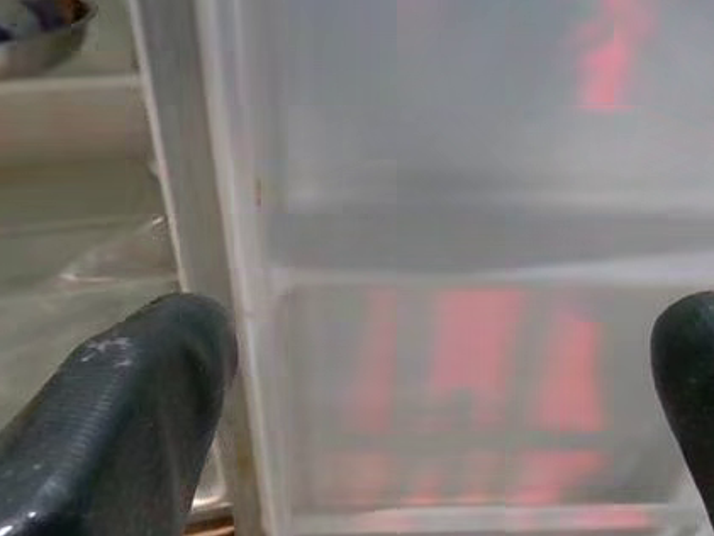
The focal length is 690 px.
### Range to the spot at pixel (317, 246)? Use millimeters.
368 mm

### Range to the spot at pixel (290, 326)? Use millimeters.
391 mm

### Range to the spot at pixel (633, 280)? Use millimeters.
387 mm

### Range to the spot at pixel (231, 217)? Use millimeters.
355 mm

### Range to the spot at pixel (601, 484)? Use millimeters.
520 mm

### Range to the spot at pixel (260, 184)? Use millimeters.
352 mm

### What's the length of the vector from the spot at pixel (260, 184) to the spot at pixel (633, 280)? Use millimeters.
216 mm

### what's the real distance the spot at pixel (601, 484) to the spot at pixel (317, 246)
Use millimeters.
316 mm

